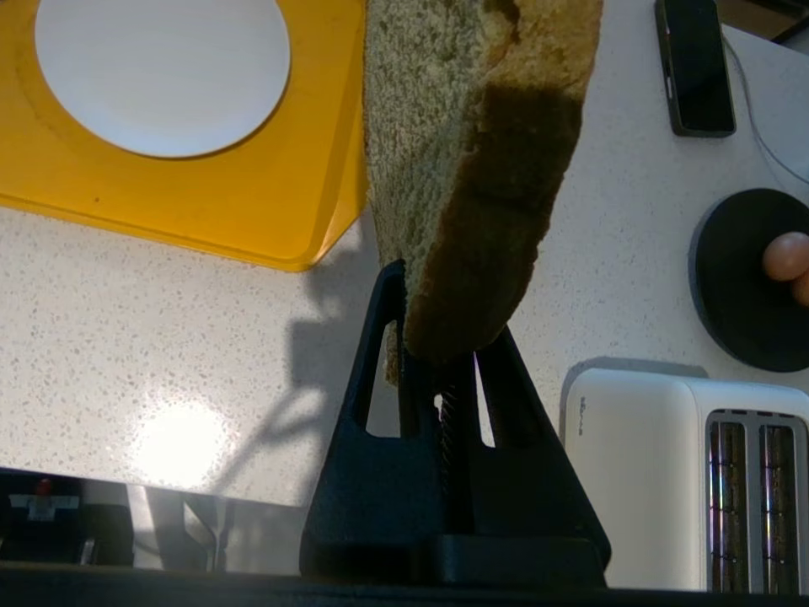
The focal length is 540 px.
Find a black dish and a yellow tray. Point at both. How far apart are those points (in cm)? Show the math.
Black dish: at (728, 304), depth ≈ 52.7 cm
Yellow tray: at (88, 194), depth ≈ 43.6 cm
Difference across the image ≈ 58.7 cm
Depth difference = 52.7 - 43.6 = 9.1 cm
Total distance = sqrt(difference across the image^2 + depth difference^2) = sqrt(58.7^2 + 9.1^2) = 59.4 cm
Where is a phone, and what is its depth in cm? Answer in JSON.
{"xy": [694, 67], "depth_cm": 56.3}
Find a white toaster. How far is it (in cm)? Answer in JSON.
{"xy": [686, 472], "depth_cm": 36.6}
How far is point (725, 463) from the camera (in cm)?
38.5
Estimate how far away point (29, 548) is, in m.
0.899
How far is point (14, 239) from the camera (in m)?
0.422
